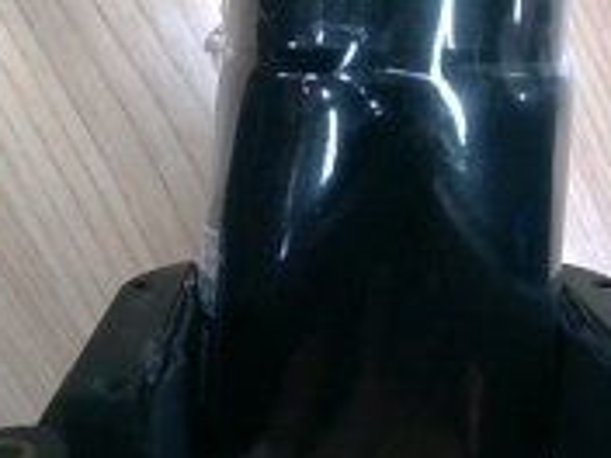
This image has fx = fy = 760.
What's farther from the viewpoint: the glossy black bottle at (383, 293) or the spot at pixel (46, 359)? the spot at pixel (46, 359)
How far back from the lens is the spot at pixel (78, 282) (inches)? 7.3in
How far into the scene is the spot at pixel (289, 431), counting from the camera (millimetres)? 77mm
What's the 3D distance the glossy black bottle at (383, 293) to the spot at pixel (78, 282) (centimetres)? 12.8cm
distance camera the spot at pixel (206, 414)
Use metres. 0.085m
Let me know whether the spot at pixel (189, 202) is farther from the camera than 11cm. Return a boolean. true
